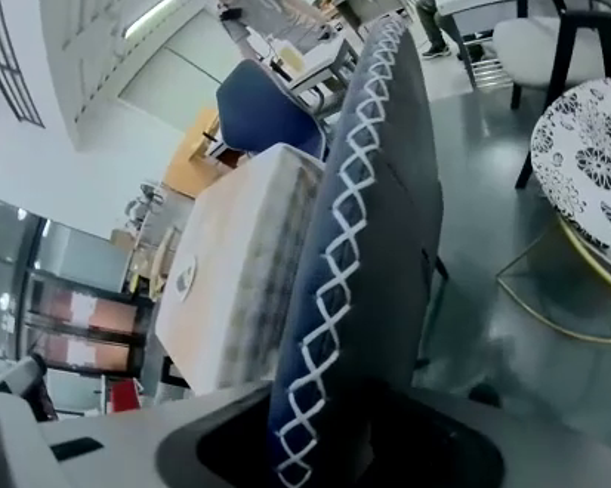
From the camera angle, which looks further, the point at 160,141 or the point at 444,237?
the point at 160,141

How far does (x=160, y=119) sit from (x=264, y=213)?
5009 mm

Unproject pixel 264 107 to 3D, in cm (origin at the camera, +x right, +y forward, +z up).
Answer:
(-15.9, 78.0, 50.9)

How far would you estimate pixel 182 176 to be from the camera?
3949 millimetres

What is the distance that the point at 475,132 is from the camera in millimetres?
823

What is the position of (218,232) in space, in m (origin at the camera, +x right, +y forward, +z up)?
(-0.241, 0.608, 0.033)

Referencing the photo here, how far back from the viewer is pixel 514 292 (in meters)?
0.537

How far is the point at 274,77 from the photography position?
67.8 cm

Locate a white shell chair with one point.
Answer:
[559,33]

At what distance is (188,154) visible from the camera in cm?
402.1

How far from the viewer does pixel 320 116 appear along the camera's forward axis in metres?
1.532

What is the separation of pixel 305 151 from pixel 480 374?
1.038m

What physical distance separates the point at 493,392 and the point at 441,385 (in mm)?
177

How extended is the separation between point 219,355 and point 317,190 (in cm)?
47.6

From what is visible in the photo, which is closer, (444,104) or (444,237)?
(444,237)

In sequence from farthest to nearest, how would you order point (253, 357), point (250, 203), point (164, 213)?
point (164, 213) → point (250, 203) → point (253, 357)

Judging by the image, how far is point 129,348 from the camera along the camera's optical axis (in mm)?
3562

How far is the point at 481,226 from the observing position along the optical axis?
68.8 centimetres
